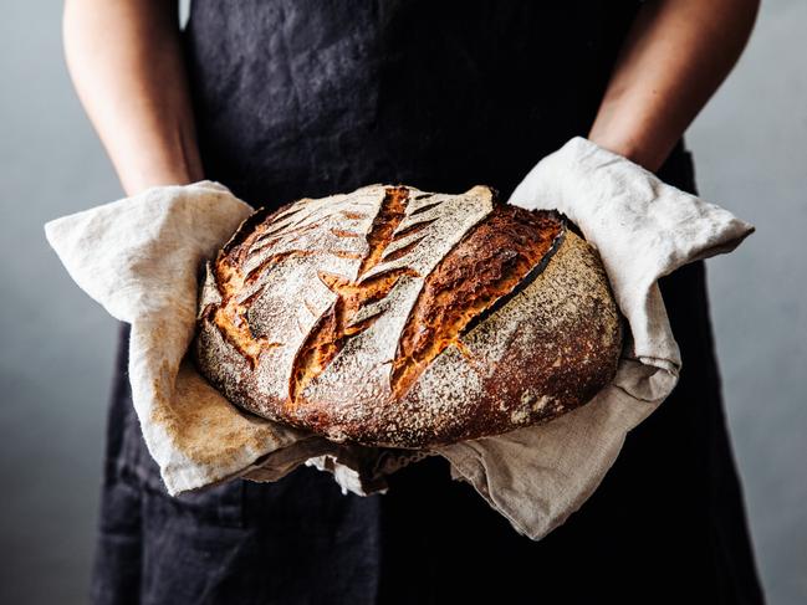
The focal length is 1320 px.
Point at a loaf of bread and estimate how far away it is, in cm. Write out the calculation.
Position in the image: (405, 316)
Edges: (200, 316), (618, 319)
Size in pixels = sqrt((618 - 200)**2 + (319 - 316)**2) = 418 px
True size ~ 27.8 cm
Distance = focal length * true size / size in pixels = 1320 * 27.8 / 418 = 87.8 cm
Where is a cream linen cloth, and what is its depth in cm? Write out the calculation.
Position in the image: (502, 466)
Edges: (129, 342), (667, 332)
Size in pixels = sqrt((667 - 129)**2 + (342 - 332)**2) = 538 px
True size ~ 37.6 cm
Distance = focal length * true size / size in pixels = 1320 * 37.6 / 538 = 92.3 cm
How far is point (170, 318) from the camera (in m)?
0.903
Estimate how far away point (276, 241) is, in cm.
93.0
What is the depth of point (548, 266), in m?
0.890
